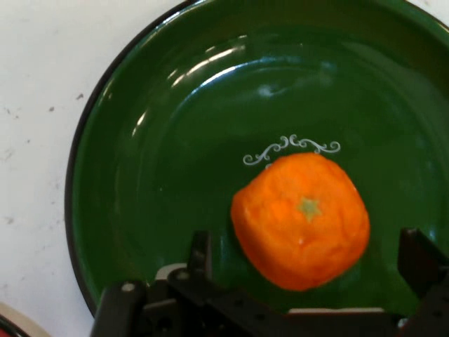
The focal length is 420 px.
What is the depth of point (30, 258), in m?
0.233
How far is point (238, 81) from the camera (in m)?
0.247
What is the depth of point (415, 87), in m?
0.235
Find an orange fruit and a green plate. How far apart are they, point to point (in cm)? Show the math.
Orange fruit: pixel (299, 215), depth ≈ 18.2 cm
Green plate: pixel (229, 86), depth ≈ 24.7 cm
Gap in the image plane ≈ 7.4 cm
Depth gap = 24.7 - 18.2 = 6.5 cm
Total distance = √(gap in the image plane² + depth gap²) = √(7.4² + 6.5²) = 9.8 cm
